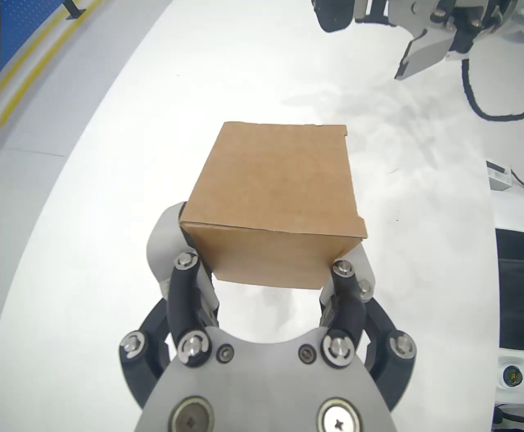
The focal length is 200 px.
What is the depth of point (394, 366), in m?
0.06
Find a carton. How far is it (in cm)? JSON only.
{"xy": [274, 197], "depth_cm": 8.8}
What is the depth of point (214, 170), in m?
0.10
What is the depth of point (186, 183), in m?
0.25
